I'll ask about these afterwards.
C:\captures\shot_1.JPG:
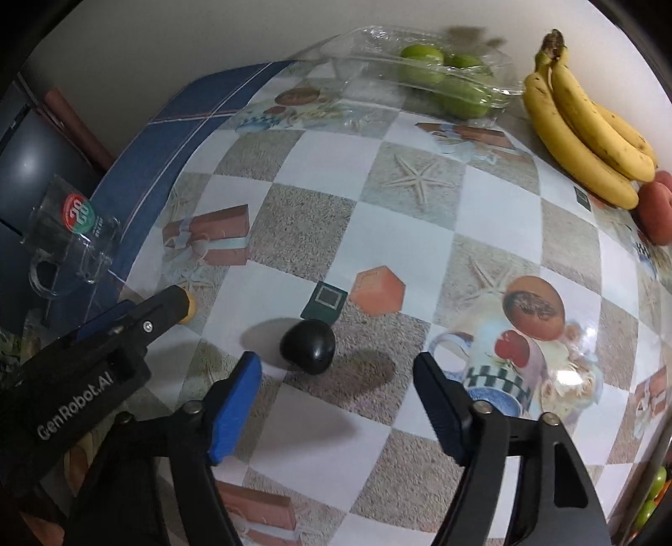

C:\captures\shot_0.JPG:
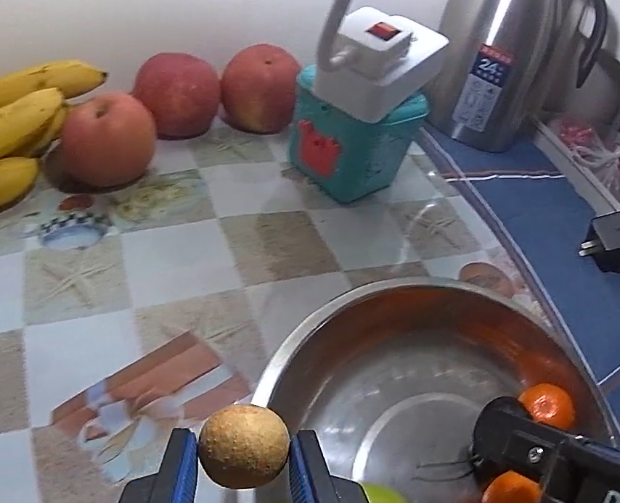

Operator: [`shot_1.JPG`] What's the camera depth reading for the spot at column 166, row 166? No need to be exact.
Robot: Around 23 centimeters.
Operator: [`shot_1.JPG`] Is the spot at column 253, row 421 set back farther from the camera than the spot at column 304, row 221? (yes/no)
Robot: no
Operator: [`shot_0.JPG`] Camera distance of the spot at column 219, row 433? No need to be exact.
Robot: It's about 11 centimeters away.
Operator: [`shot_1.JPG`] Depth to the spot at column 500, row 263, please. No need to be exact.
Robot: I'd say 14 centimeters.
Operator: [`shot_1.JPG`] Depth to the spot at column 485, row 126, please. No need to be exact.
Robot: 18 centimeters or so.
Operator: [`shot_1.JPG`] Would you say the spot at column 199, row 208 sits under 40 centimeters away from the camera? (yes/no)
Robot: yes
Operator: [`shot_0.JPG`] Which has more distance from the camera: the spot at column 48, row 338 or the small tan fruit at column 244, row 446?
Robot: The spot at column 48, row 338, it's more distant.
